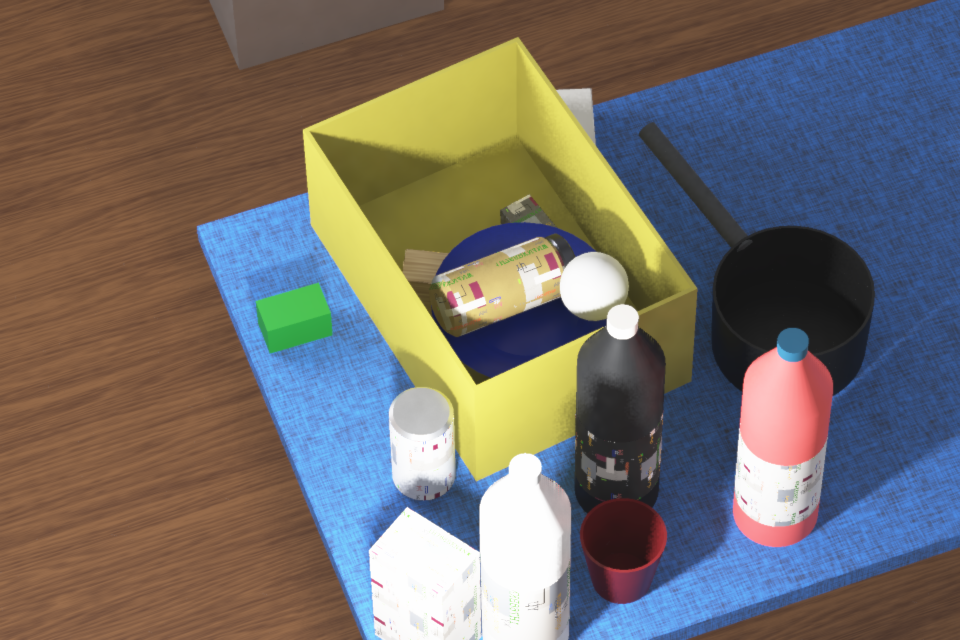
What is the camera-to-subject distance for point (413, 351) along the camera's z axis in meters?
3.819

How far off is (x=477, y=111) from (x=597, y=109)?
16.8 centimetres

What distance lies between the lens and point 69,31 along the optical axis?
5345 mm

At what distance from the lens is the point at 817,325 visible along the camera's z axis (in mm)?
3907

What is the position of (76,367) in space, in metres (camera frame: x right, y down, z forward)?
(-0.554, 0.065, 5.004)

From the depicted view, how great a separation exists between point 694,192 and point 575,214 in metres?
0.160

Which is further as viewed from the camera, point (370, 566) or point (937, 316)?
point (937, 316)

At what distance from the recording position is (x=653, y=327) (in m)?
3.748

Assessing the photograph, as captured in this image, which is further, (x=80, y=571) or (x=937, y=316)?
(x=80, y=571)

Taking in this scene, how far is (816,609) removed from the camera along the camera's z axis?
4.772 metres

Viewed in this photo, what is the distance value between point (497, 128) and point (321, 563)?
98.2cm

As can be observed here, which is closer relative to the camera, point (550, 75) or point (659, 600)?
point (659, 600)

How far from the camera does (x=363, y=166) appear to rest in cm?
395.4

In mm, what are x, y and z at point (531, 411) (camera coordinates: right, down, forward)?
(53, 94, 3752)

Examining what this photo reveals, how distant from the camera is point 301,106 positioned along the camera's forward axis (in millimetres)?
5260

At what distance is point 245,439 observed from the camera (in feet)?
16.186

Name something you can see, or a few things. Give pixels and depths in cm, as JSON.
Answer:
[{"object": "bottle", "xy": [619, 413], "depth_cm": 360.2}]

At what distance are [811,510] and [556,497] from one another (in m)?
0.357
